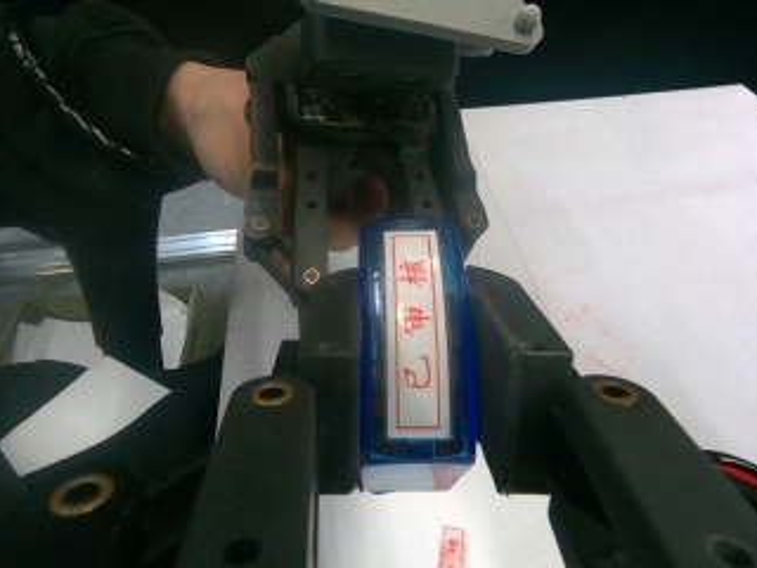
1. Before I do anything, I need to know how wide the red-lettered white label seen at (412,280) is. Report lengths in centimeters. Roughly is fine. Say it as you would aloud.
One centimetre
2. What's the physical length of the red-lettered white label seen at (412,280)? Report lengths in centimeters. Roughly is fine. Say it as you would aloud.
Four centimetres
